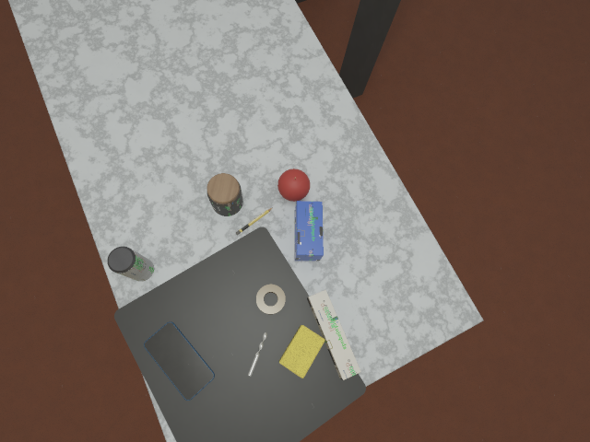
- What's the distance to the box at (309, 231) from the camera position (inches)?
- 32.5 in
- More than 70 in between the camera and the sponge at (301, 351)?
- no
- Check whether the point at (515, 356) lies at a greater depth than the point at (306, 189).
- yes
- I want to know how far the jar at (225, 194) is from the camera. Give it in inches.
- 31.8 in
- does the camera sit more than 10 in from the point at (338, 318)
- yes
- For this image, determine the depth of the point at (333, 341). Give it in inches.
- 31.3 in
